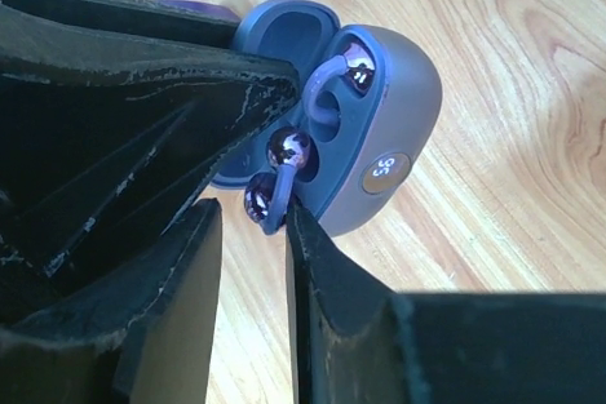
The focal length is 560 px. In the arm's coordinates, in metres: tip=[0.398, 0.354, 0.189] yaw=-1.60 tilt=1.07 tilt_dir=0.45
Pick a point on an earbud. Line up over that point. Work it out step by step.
Earbud: at (269, 187)
Going straight down, the gripper lands at: (251, 213)
Offset right in the image ~ 0.002 m
Offset up in the image ~ 0.007 m
Image right, in the arm's axes = (cos(yaw), sin(yaw)) = (cos(-1.60), sin(-1.60)) = (-0.029, -1.000)
Image up, in the arm's axes = (-sin(yaw), cos(yaw)) = (1.000, -0.029)
Move = offset right * image right + offset up * image up = 0.002 * (-0.029, -1.000) + 0.007 * (1.000, -0.029) = (0.007, -0.002) m
Goal = tip + move = (0.398, 0.354) + (0.007, -0.002) = (0.405, 0.352) m
Length of the move = sqrt(0.007**2 + (-0.002)**2) = 0.007 m
Lined up already (within 0.02 m)? 0.007 < 0.02, so yes
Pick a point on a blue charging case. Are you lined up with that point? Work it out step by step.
Blue charging case: at (368, 149)
Going straight down, the gripper lands at: (251, 213)
Offset right in the image ~ 0.031 m
Offset up in the image ~ 0.017 m
Image right, in the arm's axes = (cos(yaw), sin(yaw)) = (cos(-1.60), sin(-1.60)) = (-0.029, -1.000)
Image up, in the arm's axes = (-sin(yaw), cos(yaw)) = (1.000, -0.029)
Move = offset right * image right + offset up * image up = 0.031 * (-0.029, -1.000) + 0.017 * (1.000, -0.029) = (0.016, -0.031) m
Goal = tip + move = (0.398, 0.354) + (0.016, -0.031) = (0.414, 0.323) m
Length of the move = sqrt(0.016**2 + (-0.031)**2) = 0.035 m
Lined up (within 0.02 m)? 0.035 >= 0.02, so no
